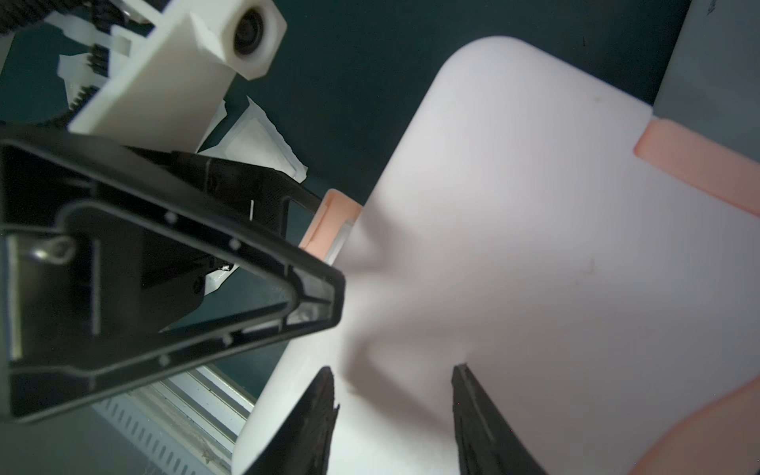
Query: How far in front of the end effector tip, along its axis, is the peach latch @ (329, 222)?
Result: 8.3 centimetres
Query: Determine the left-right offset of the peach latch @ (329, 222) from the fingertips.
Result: Left by 3.4 centimetres
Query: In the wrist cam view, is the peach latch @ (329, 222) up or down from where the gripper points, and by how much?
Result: Up by 2.2 centimetres
